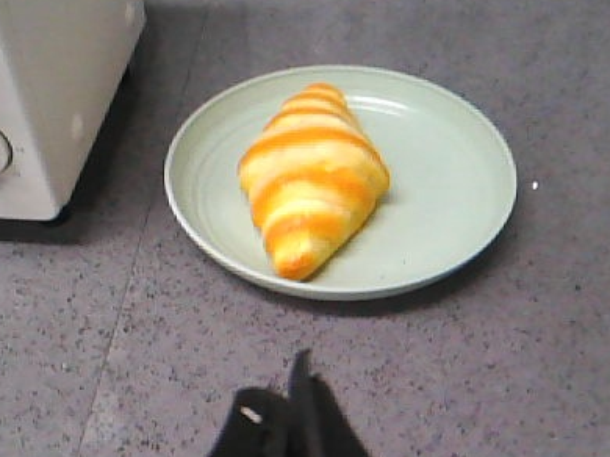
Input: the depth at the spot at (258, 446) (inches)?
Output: 3.6 inches
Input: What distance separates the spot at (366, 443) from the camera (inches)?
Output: 13.5 inches
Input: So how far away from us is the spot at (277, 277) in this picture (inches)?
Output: 15.6 inches
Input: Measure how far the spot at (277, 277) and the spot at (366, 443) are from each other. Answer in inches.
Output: 3.8 inches
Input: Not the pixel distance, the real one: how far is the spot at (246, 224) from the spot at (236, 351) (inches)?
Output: 3.3 inches
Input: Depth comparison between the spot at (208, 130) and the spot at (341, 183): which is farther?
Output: the spot at (208, 130)
